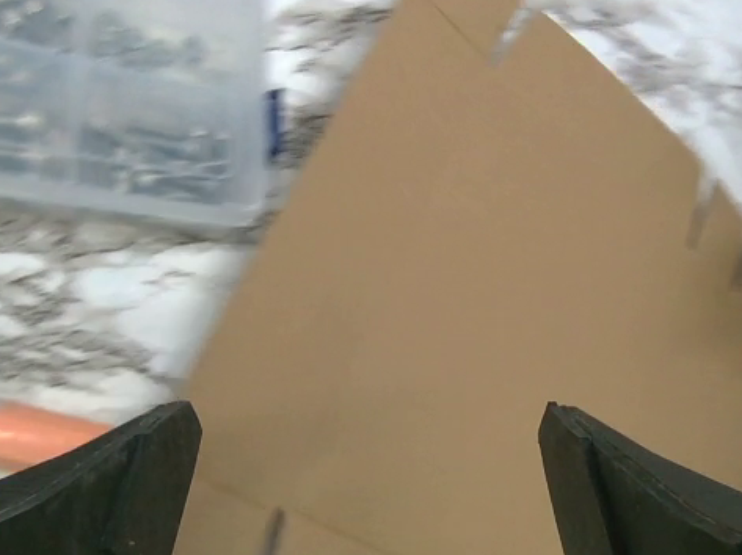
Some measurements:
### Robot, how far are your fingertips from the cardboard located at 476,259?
About 19.7 cm straight-line.

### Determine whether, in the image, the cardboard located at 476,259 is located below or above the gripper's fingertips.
The cardboard located at 476,259 appears above the gripper's fingertips in the image.

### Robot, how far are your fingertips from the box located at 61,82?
About 19.0 cm straight-line.

